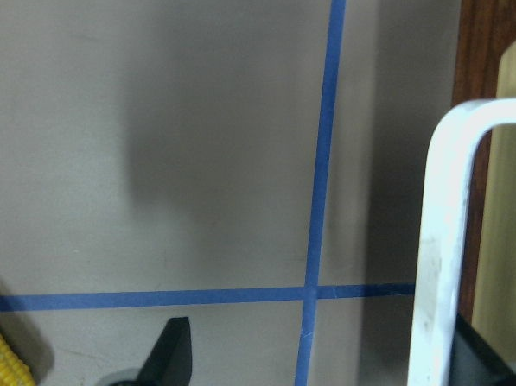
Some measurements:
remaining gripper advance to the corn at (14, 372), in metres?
0.051
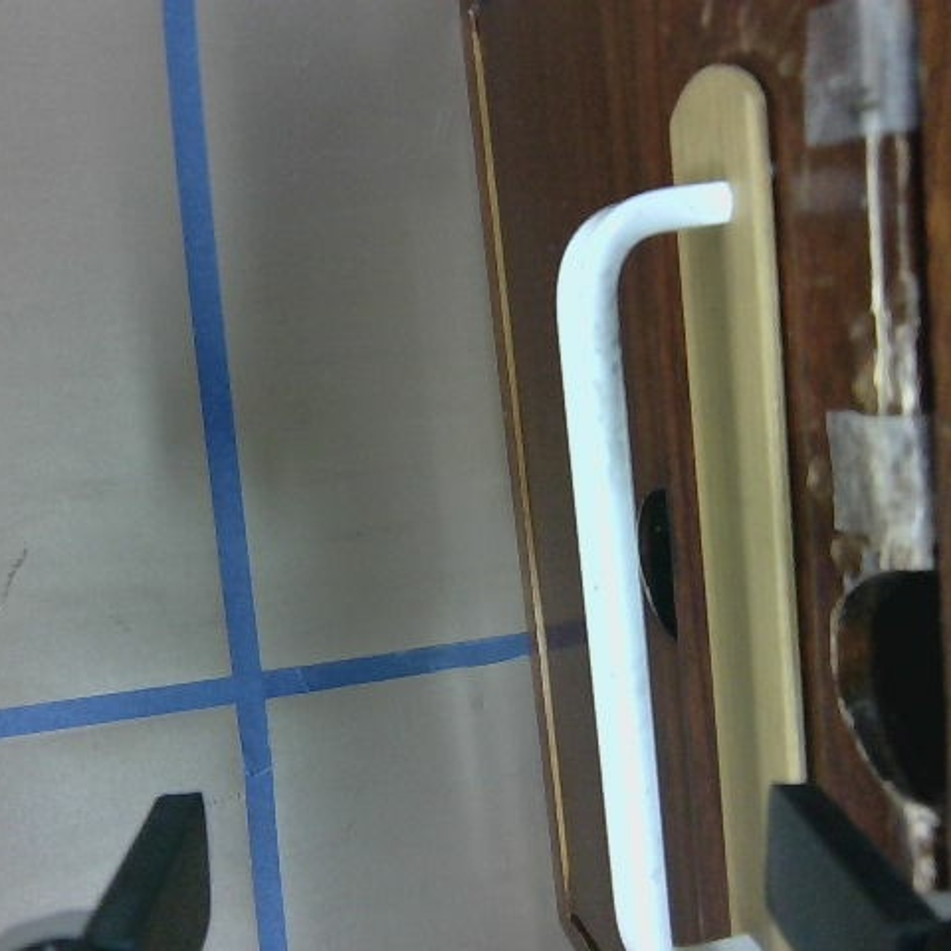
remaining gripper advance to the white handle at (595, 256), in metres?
0.015
